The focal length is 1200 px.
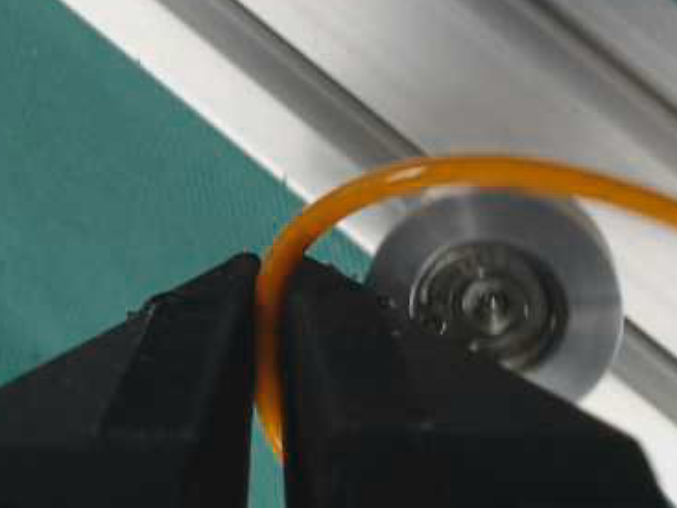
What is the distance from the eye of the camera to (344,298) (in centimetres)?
13.2

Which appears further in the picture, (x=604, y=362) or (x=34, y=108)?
(x=34, y=108)

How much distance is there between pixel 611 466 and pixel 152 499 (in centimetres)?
3.1

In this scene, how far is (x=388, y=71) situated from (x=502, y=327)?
5.2 cm

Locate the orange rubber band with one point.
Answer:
(462, 172)

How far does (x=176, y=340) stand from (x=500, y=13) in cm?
9.0

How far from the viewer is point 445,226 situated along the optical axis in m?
0.149

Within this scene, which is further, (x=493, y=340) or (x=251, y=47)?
(x=251, y=47)

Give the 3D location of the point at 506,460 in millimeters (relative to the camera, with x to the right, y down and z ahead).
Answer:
(11, 14, 81)

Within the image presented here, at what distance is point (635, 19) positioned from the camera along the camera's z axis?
177 millimetres

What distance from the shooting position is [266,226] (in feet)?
0.732

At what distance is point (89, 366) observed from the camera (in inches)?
4.02

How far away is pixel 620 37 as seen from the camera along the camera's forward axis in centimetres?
17.9

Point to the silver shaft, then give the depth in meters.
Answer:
[495, 296], 0.150 meters

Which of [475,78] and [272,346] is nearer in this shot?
[272,346]

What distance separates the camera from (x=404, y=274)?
0.150m

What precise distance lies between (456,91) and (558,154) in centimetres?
1.8

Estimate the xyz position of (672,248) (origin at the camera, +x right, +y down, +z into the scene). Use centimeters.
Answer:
(5.0, -0.1, 18.3)

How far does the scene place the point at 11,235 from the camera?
0.233m
